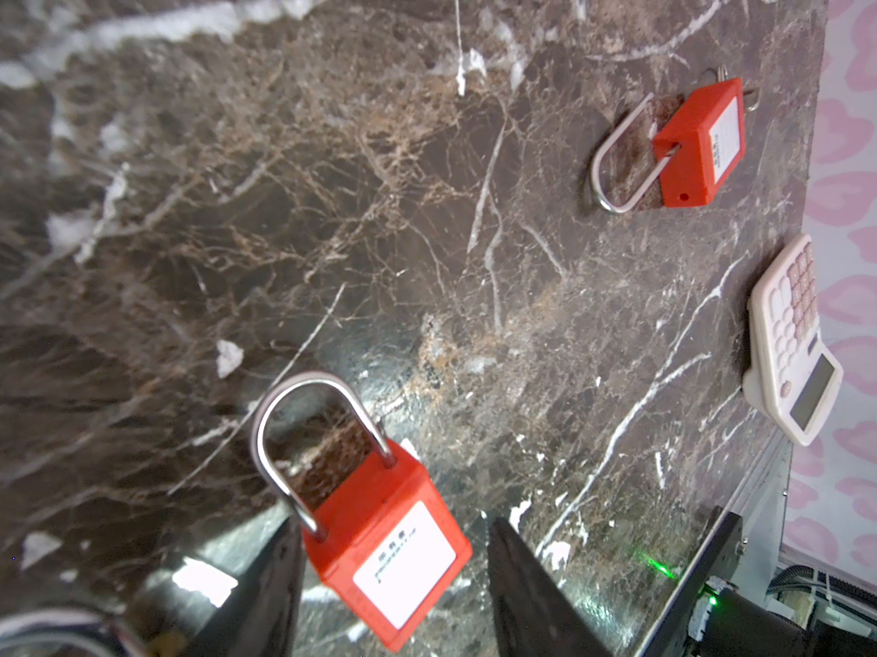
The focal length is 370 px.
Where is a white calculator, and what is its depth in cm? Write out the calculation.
Position in the image: (792, 341)
Opposite edges: (766, 271), (808, 445)
Apparent size = √((808 − 766)² + (445 − 271)²) = 179 px
Actual size ≈ 14.8 cm
Distance from the camera = focal length × actual size ÷ apparent size = 370 × 14.8 ÷ 179 = 30.6 cm
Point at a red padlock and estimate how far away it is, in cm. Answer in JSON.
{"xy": [394, 557], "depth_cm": 10.7}
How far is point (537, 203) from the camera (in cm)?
14.6
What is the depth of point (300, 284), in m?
0.100
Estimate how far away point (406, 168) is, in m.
0.111
